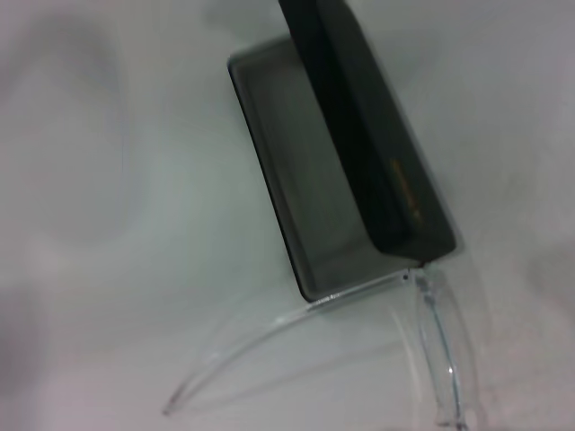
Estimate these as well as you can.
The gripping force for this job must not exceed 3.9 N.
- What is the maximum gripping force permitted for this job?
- 3.9 N
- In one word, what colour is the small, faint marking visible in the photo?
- Orange
- From this vantage point, how far off is the spot at pixel (x=161, y=400)?
- roughly 0.294 m
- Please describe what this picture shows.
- The picture shows an open, dark rectangular case with its lid raised, with clear, curved gripper-like parts near the bottom of the view.
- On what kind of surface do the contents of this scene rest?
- A smooth, pale surface
- Along the viewing direction, how far away is the case at (x=334, y=192)?
- roughly 0.317 m
- What's the camera depth reading for the spot at pixel (x=522, y=83)?
- roughly 0.321 m
- distance camera the spot at pixel (x=119, y=77)
- roughly 0.368 m
